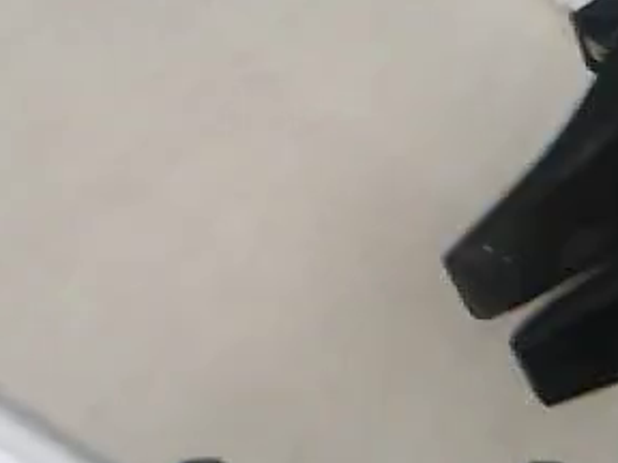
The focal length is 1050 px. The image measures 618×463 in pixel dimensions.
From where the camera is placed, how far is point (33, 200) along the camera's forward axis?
1.526 feet

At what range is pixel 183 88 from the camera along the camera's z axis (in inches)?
21.60

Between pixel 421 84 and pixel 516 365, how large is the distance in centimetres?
20.1

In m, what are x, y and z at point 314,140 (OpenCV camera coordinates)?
(0.003, -0.049, 0.564)

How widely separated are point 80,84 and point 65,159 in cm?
5.1

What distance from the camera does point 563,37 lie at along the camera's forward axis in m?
0.745

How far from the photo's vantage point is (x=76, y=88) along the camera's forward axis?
1.698 feet

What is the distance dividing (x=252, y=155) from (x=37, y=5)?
13.1 cm

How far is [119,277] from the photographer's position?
456mm

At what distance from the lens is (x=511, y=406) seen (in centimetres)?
49.8

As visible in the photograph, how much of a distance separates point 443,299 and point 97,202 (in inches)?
6.87

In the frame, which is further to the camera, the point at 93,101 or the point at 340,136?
the point at 340,136

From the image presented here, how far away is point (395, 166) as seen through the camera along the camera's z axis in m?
0.578

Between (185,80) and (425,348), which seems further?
(185,80)

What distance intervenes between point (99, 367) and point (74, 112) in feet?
0.460

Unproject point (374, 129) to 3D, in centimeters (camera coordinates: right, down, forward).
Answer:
(3.7, -5.7, 59.1)

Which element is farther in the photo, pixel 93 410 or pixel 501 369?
pixel 501 369

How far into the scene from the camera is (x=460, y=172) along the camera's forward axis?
598 mm

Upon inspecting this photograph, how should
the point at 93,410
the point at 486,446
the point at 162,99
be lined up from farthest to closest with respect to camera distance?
the point at 162,99
the point at 486,446
the point at 93,410

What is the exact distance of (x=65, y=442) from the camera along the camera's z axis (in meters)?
0.393

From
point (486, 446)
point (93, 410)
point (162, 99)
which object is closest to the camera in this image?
point (93, 410)

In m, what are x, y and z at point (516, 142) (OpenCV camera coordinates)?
(0.126, -0.054, 0.639)

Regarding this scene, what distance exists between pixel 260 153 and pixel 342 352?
12.1cm
